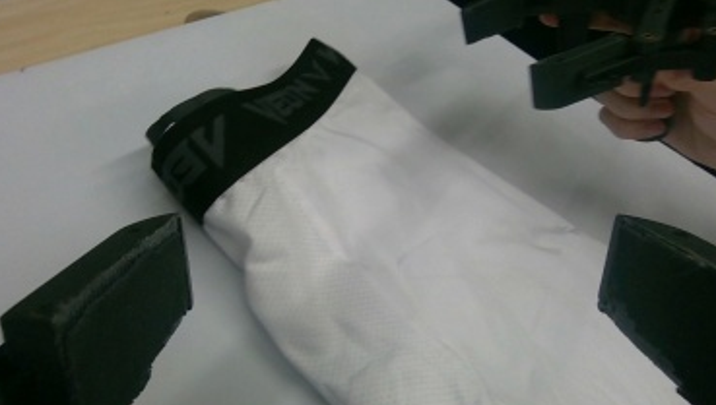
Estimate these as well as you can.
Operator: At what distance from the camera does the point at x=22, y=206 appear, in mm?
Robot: 185 mm
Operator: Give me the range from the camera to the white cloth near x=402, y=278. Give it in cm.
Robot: 22.3 cm
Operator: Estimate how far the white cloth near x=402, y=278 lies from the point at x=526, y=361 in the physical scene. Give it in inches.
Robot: 3.0 in
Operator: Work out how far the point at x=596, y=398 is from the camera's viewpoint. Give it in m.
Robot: 0.217 m
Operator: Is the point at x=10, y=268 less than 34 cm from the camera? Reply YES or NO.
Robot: YES
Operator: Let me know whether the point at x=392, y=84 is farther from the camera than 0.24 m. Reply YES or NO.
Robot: YES
